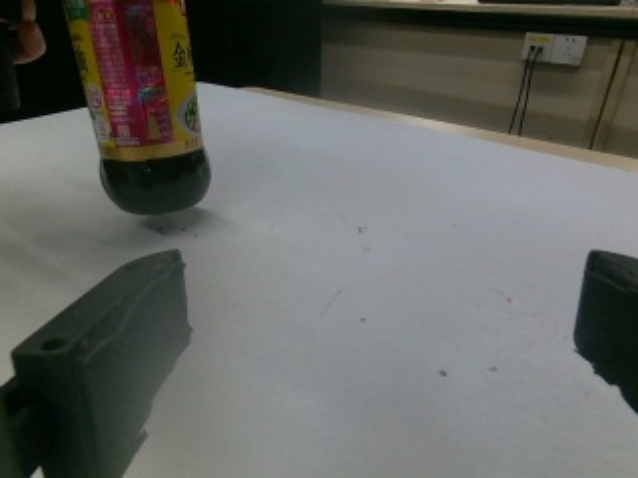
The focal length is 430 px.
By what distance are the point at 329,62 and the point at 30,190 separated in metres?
1.605

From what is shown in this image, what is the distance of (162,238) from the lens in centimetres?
28.5

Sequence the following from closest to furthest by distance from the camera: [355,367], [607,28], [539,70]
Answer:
[355,367] → [607,28] → [539,70]

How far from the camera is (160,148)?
10.31 inches

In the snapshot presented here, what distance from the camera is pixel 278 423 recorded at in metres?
0.163

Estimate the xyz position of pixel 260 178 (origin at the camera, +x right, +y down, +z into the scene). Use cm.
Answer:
(-4.8, -5.1, 36.4)

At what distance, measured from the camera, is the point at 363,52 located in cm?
167.1

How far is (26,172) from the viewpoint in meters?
0.393

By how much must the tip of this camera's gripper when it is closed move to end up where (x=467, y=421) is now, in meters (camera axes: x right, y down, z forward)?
(0.041, 0.062, 0.048)

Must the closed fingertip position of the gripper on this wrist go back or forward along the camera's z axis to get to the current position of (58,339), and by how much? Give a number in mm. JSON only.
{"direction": "back", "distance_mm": 50}

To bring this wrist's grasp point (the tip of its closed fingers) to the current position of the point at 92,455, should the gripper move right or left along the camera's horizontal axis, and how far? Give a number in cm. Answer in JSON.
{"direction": "left", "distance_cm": 4.7}

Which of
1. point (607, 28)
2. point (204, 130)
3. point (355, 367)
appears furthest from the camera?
point (607, 28)

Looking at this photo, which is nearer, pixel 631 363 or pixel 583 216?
pixel 631 363

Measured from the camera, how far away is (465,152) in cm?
40.8

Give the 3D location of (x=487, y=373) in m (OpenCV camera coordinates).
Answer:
(0.072, 0.057, 0.180)

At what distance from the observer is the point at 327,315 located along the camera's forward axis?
8.46 inches

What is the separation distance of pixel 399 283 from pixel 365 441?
0.098 meters

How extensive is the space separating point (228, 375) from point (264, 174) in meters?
0.220

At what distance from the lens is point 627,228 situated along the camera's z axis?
0.925 feet

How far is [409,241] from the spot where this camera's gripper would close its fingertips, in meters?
0.166

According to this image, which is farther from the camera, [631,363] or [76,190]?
[76,190]

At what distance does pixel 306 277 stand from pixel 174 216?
0.122 m

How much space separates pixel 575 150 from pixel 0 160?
583mm

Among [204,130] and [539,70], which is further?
[539,70]

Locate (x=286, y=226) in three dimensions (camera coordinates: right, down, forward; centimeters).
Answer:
(-2.2, -0.9, 29.4)

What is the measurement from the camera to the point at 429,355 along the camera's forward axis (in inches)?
7.46

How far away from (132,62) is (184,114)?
0.125 feet
